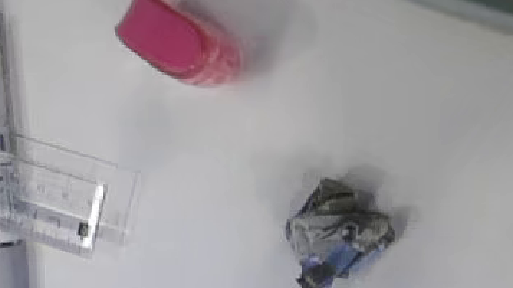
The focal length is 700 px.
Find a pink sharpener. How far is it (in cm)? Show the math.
Position in the image: (180, 43)
Edges: (127, 12), (236, 76)
Apparent size = √((236 − 127)² + (76 − 12)²) = 126 px
Actual size ≈ 4.1 cm
Depth = focal length × actual size ÷ apparent size = 700 × 4.1 ÷ 126 = 22.8 cm
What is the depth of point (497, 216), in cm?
23.5
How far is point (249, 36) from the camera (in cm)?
24.5
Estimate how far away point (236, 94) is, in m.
0.249
